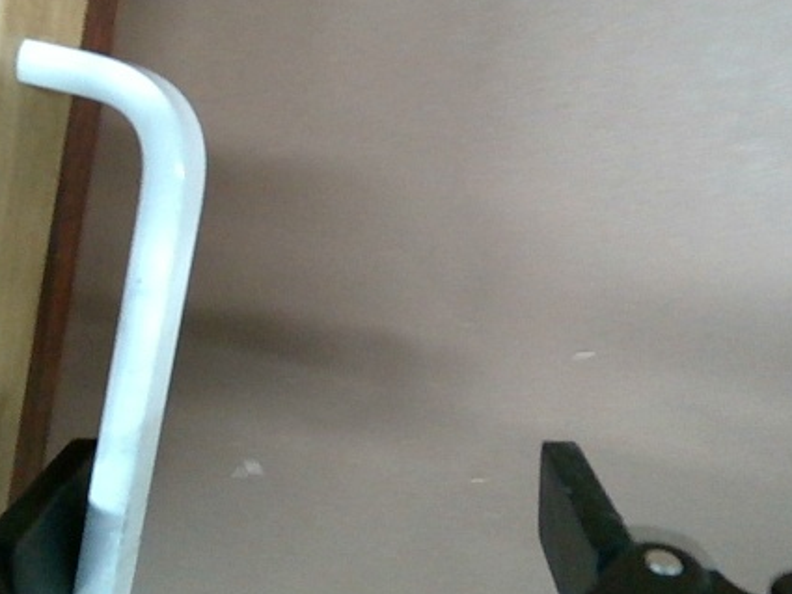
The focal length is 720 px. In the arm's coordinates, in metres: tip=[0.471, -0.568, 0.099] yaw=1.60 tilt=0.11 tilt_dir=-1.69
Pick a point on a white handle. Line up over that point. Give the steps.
White handle: pixel (144, 311)
Where the gripper would land: (376, 352)
Error right in the picture ≈ -0.024 m
Error up in the picture ≈ 0.048 m
Picture right, in the arm's axes = (cos(yaw), sin(yaw)) = (cos(1.60), sin(1.60)) = (-0.029, 1.000)
Picture up, in the arm's axes = (-sin(yaw), cos(yaw)) = (-1.000, -0.029)
Move = error right × picture right + error up × picture up = -0.024 × (-0.029, 1.000) + 0.048 × (-1.000, -0.029) = (-0.047, -0.025) m
Target = tip + move = (0.471, -0.568) + (-0.047, -0.025) = (0.424, -0.593) m
Distance to move = √((-0.047)² + (-0.025)²) = 0.053 m
Lined up already (within 0.02 m)? 0.053 ≥ 0.02, so no
